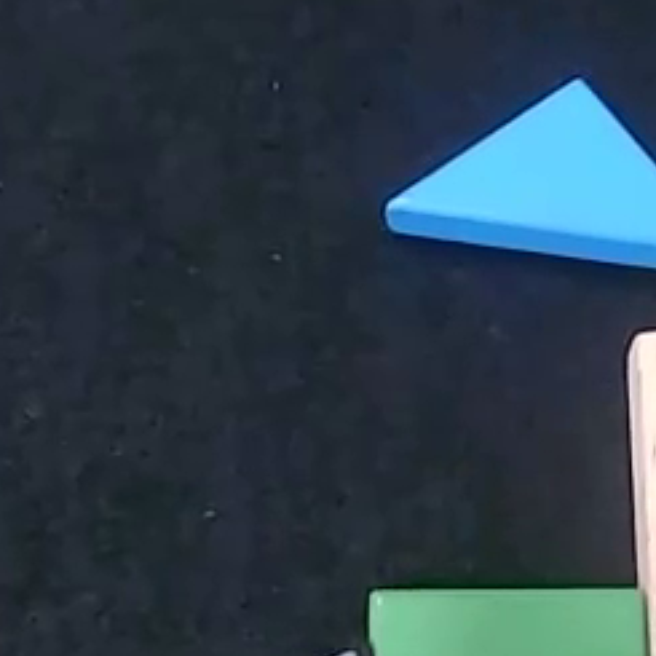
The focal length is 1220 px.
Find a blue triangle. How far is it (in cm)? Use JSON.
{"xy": [560, 183], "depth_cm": 16.4}
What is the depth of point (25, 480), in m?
0.163
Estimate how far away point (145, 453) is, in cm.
16.4
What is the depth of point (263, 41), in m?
0.177
